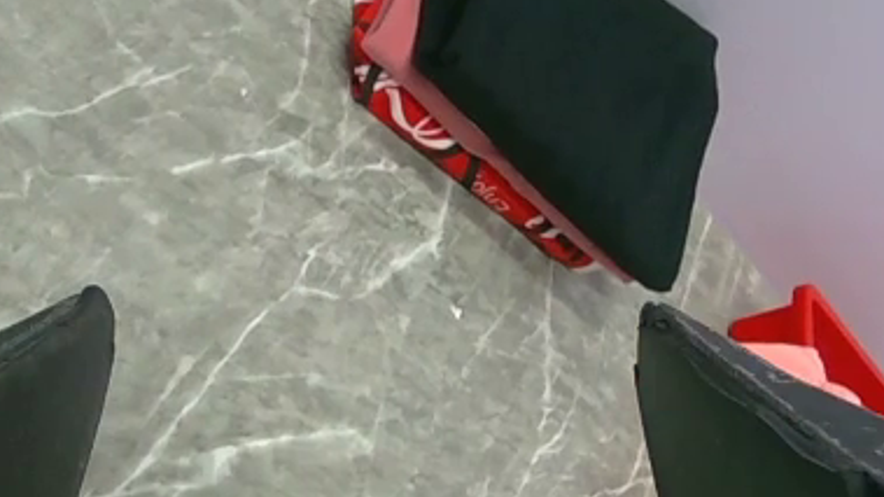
Question: How far does the pink cloth located at [393, 36] lie from the point of view of this shot? Round it.
Answer: 0.50 meters.

